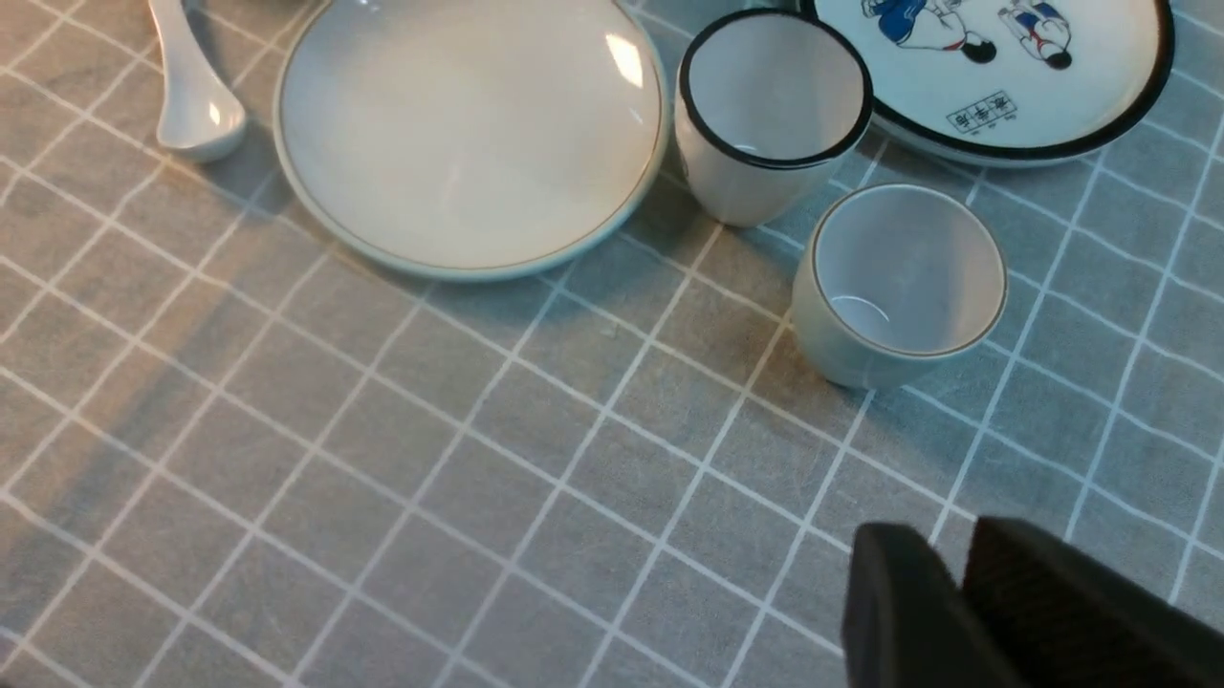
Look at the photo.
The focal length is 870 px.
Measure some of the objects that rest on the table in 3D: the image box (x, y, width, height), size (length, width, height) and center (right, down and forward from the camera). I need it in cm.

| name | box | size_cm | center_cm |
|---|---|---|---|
| white ceramic cup | [674, 9, 199, 217] | [7.5, 7.5, 7.6] | [6.4, -9.0, 38.1] |
| white ceramic cup | [792, 183, 216, 205] | [7.3, 7.3, 7.4] | [11.0, -1.6, 35.6] |

